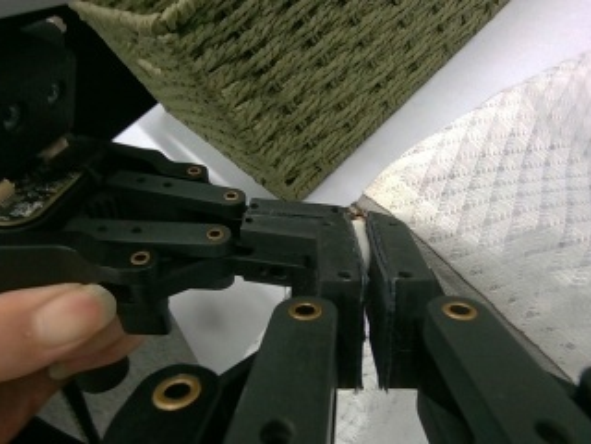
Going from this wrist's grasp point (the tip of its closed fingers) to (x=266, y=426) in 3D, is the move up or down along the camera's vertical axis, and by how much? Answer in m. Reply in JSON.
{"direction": "down", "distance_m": 0.018}

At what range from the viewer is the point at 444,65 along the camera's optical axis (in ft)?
0.841

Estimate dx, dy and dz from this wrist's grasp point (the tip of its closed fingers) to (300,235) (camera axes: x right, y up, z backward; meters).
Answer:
(-0.015, 0.002, -0.011)

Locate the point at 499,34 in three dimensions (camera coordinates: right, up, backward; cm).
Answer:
(13.2, 12.1, -24.9)

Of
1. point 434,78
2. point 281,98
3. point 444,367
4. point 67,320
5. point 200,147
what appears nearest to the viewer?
point 444,367

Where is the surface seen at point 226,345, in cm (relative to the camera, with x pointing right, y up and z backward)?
(-3.5, -6.2, -20.6)

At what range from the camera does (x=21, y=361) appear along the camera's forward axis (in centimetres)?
11.4

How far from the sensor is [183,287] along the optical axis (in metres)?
0.123

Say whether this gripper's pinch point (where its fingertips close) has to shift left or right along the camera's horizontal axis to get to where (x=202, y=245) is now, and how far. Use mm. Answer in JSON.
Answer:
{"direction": "left", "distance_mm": 43}

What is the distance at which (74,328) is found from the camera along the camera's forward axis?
0.114m

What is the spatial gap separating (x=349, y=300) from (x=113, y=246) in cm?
7.6

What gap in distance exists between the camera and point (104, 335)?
0.500 feet

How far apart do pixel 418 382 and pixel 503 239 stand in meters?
0.068

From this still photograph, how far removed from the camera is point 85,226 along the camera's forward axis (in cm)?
12.4

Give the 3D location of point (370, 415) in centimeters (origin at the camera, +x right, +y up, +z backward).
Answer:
(2.7, -7.0, -14.4)

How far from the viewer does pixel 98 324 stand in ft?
0.381

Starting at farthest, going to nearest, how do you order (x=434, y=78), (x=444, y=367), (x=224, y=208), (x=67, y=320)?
(x=434, y=78)
(x=224, y=208)
(x=67, y=320)
(x=444, y=367)

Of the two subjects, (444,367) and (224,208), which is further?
(224,208)

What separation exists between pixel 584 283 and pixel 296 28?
16.5 cm

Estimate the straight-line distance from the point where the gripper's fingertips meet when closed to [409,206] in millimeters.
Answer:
19

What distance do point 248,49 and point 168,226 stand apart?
0.106 metres

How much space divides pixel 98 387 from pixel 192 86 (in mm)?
147

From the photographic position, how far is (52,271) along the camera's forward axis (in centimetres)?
11.7

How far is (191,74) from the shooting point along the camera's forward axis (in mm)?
183

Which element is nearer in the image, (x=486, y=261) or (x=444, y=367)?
(x=444, y=367)

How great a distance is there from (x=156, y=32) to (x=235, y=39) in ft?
0.113

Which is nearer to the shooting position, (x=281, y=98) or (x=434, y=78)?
(x=281, y=98)
